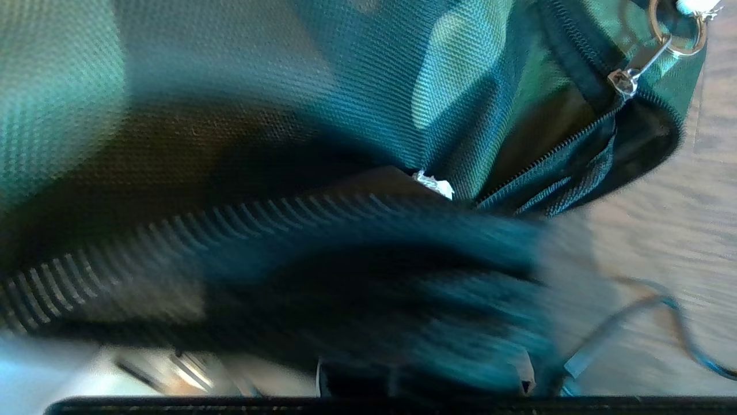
Q: Along the viewing direction, how far away is pixel column 572, row 305? Roughly is fine.
A: 455 mm, roughly.
Q: the depth at pixel column 590, row 210? Roughly is fine.
A: Its depth is about 366 mm.
Q: What depth does the camera see pixel column 563, row 290 at? Roughly is fine.
A: Estimated at 450 mm.
Q: Please estimate how far pixel column 598, row 327 lies from pixel column 563, row 290. Roughly is fine.
A: They're about 68 mm apart.
Q: Find the depth of pixel column 598, row 327. Roughly is fine.
A: Around 458 mm.
